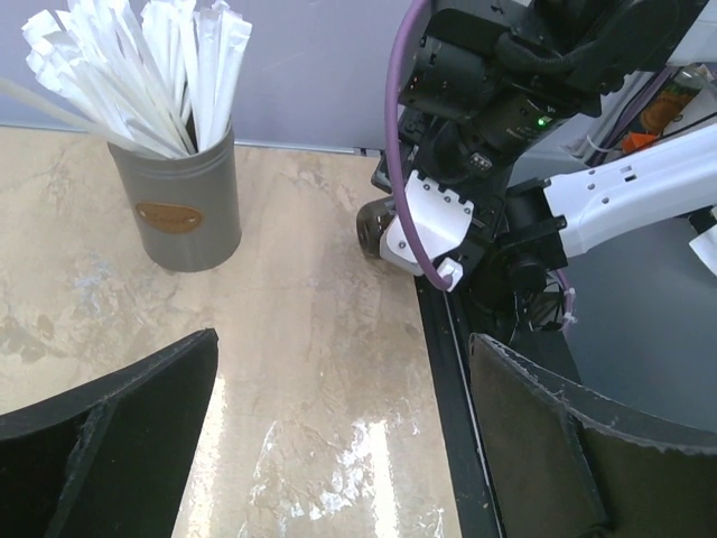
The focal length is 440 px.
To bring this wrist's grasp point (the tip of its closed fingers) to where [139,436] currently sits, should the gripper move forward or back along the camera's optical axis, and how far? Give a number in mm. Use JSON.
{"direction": "back", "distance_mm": 52}

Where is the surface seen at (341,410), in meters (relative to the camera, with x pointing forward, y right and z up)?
(0.411, -0.023, -0.130)

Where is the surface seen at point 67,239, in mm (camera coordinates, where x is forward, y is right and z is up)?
(460, -317, 35)

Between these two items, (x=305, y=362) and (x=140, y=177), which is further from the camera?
(x=305, y=362)

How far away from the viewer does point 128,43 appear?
1.064 ft

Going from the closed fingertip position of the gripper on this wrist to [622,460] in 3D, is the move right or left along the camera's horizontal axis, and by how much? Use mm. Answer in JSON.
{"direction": "right", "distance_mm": 45}

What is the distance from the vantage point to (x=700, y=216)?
0.632 metres

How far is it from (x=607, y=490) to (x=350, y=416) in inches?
14.27

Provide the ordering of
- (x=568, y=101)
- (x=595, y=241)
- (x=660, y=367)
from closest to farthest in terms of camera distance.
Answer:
(x=568, y=101)
(x=595, y=241)
(x=660, y=367)

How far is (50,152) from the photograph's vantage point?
52.3cm

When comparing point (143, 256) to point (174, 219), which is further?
point (143, 256)

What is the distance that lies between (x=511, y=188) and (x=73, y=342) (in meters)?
0.433

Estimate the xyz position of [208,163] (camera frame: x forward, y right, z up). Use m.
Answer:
(0.366, -0.132, 0.092)

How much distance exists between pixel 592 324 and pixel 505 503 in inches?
18.41

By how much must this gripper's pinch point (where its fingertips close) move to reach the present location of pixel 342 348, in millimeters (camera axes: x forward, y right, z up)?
(300, -16, -53)

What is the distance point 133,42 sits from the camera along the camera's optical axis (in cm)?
32.7

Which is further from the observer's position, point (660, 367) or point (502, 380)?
point (660, 367)

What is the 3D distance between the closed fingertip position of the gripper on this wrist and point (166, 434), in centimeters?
6.0

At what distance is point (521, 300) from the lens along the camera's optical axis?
1.510 feet

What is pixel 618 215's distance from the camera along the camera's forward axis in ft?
1.200

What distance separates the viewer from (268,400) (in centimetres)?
40.3

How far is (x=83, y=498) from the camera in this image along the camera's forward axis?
7.7 cm

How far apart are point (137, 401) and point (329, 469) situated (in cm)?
31.9

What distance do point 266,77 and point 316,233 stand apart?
0.228 metres

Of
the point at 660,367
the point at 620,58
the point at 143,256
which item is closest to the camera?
the point at 620,58

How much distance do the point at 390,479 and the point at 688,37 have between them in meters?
0.376

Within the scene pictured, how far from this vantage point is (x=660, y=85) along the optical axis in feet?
1.939
